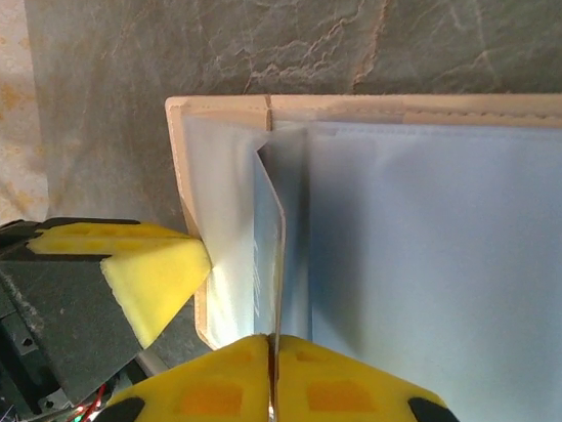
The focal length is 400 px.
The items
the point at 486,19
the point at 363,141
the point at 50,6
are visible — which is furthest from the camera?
the point at 50,6

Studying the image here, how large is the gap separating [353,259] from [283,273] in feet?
0.067

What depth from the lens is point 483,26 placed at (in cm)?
7.0

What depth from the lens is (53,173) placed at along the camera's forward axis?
43.7cm

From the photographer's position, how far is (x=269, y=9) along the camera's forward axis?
0.113 meters

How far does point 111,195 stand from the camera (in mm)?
269

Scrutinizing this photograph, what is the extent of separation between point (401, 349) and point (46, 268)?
110mm

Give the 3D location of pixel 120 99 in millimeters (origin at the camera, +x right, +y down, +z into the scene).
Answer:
(-92, -64, 227)

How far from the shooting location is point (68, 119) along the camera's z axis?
0.342 meters

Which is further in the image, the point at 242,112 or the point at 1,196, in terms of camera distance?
the point at 1,196

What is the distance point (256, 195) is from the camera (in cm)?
11.7

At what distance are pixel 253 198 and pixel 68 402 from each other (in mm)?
103

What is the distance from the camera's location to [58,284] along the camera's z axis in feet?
0.425

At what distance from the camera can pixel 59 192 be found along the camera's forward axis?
425 millimetres

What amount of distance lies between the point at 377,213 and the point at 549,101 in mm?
38

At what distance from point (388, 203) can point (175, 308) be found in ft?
0.305

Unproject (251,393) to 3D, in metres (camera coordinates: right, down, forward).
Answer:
(-0.005, 0.030, 0.066)

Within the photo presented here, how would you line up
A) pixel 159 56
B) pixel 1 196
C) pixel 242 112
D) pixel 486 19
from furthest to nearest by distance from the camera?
pixel 1 196, pixel 159 56, pixel 242 112, pixel 486 19

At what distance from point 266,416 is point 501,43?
2.84 inches

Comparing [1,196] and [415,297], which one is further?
[1,196]

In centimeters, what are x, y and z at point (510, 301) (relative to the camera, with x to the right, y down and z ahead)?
(4.0, 1.6, 7.0)

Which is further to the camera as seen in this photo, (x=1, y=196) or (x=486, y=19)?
(x=1, y=196)

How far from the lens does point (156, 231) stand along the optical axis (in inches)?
6.46
